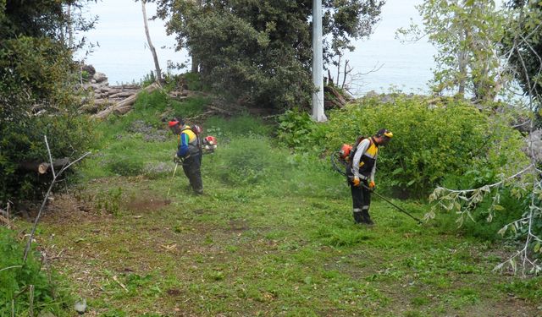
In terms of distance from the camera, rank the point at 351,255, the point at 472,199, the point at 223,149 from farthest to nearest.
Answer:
the point at 223,149 → the point at 351,255 → the point at 472,199

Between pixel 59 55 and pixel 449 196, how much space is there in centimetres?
791

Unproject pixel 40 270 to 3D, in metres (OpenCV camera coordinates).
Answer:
(-2.71, 1.32, 7.70)

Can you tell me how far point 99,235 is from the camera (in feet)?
36.3

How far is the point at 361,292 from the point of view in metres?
8.85

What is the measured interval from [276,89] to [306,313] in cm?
1375

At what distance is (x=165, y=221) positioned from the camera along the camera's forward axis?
12.5m

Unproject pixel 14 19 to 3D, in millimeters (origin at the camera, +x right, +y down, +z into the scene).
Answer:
(-4623, -2506, 11820)

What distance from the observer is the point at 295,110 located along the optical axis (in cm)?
2152

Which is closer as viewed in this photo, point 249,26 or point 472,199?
point 472,199

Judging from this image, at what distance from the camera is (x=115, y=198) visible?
1310cm

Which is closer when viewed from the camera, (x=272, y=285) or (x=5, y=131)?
(x=272, y=285)

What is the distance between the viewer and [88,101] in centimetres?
1270

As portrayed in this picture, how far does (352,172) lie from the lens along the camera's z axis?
1188cm

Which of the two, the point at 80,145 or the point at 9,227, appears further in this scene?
the point at 80,145

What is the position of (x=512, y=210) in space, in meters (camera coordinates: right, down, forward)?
(4.22, 0.90, 11.43)

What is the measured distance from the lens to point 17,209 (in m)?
11.9

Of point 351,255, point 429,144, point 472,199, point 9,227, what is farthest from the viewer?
point 429,144

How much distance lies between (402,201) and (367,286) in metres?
5.85

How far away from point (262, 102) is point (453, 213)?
11574 millimetres

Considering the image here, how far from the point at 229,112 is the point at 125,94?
5700 millimetres

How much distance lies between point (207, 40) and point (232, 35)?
803 millimetres

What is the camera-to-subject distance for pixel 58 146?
11883 mm
